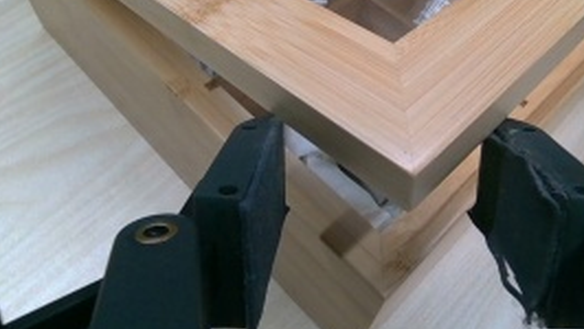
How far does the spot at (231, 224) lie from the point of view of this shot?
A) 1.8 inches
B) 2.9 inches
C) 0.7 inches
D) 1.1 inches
B
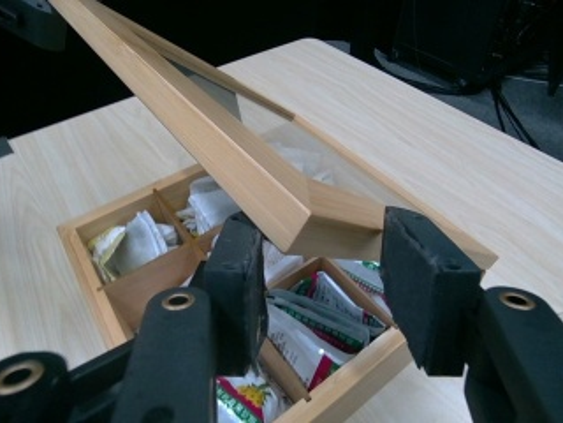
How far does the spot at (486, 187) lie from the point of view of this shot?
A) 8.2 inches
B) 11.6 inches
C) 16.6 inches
C
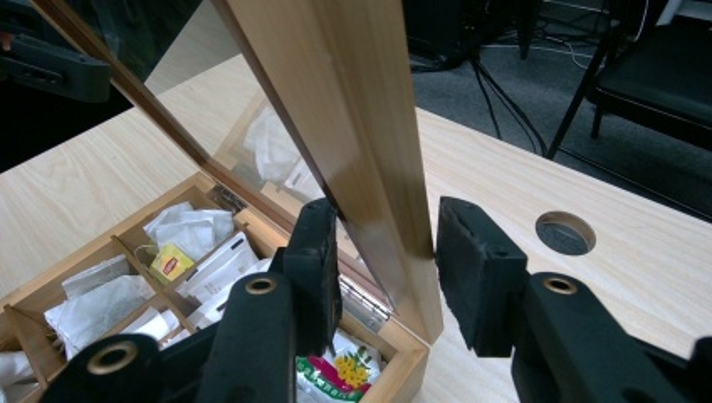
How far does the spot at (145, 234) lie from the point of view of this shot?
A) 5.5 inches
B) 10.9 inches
B
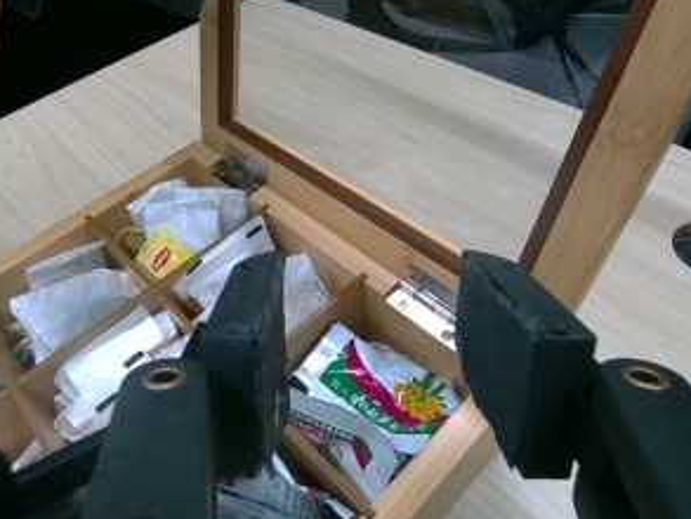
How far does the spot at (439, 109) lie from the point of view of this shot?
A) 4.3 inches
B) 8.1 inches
B
